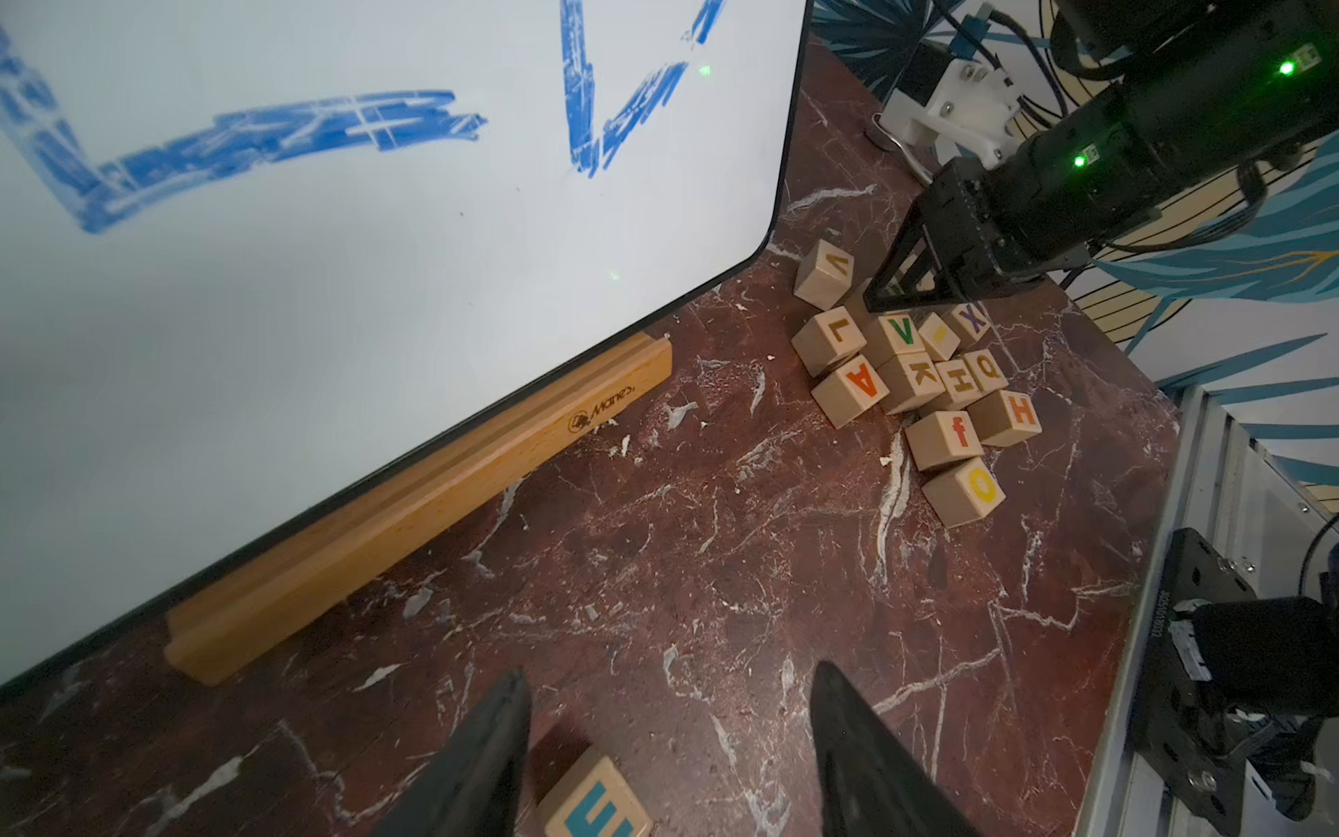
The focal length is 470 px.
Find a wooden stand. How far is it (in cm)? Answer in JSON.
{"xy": [420, 508], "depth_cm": 16.0}
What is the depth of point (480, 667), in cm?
19.9
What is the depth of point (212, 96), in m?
0.098
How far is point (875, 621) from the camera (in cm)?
26.8
